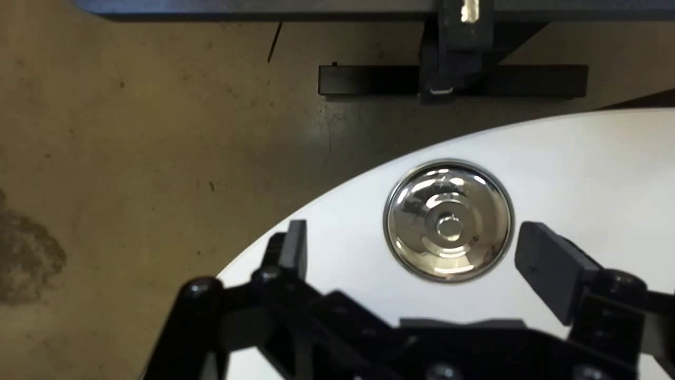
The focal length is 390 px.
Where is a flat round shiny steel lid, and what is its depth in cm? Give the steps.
Position in the image: (422, 237)
Opposite edges: (385, 216), (511, 230)
Span in the image = √((511 - 385)² + (230 - 216)²) = 127 px
Actual span ≈ 8.9 cm
Depth = focal length · actual span / span in the image = 390 · 8.9 / 127 = 27.3 cm
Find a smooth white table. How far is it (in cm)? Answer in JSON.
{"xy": [591, 174], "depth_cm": 26.8}
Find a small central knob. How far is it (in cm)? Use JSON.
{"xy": [449, 227], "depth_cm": 27.9}
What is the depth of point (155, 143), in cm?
111.7
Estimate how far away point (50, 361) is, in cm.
127.0
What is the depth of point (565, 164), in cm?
27.0
